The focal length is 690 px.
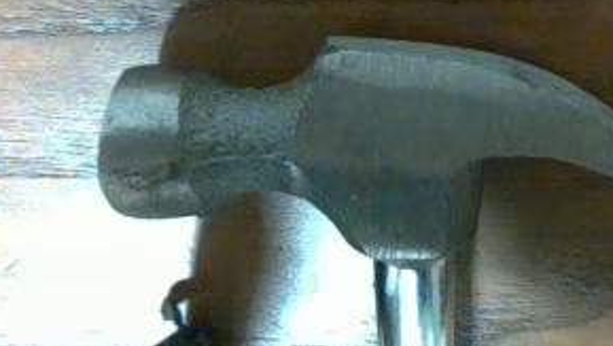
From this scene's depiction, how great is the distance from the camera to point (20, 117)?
3.59 inches

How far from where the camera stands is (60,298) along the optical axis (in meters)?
0.103

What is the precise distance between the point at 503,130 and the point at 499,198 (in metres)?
0.021

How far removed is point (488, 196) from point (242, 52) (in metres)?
0.035

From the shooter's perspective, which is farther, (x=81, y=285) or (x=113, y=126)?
(x=81, y=285)

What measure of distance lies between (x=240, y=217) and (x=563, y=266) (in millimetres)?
43

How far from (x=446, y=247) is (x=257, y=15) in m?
0.034

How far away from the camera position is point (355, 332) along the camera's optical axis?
0.098m

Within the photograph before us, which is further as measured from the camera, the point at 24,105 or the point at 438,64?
the point at 24,105

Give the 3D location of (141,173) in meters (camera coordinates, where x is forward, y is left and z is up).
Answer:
(0.073, 0.016, 0.000)

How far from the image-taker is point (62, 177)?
0.094 m

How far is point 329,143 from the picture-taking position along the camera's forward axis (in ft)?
0.228

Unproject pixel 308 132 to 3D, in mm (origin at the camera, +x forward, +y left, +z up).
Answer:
(70, 0, 4)

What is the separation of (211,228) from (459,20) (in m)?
0.042

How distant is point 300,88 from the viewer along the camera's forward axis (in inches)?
2.80

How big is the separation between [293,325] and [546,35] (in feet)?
0.172

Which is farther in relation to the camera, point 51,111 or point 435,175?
point 51,111

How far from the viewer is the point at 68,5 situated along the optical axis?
0.274ft

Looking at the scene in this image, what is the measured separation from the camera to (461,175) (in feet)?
0.225

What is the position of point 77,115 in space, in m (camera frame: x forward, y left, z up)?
(0.090, 0.027, 0.007)

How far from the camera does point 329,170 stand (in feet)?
0.231
